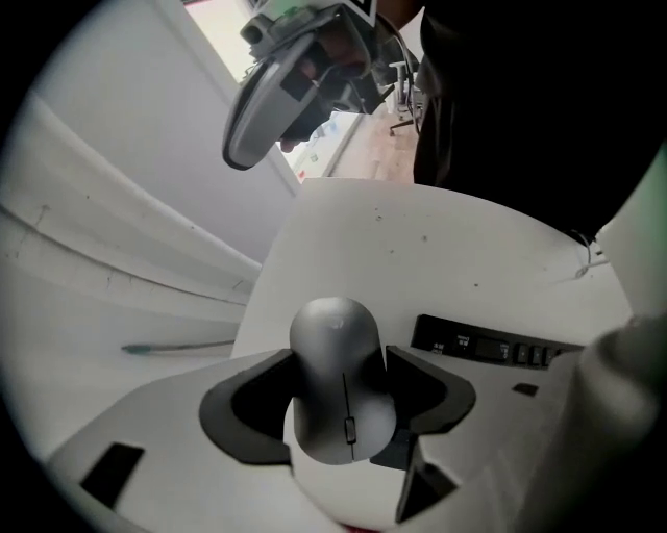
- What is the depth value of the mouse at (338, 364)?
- 9.6 cm
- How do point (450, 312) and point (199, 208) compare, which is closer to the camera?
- Point (450, 312)
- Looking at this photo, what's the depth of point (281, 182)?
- 86.2 cm
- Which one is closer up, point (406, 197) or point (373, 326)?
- Point (373, 326)
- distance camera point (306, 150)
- 130.6 cm
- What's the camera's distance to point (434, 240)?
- 13.0 cm
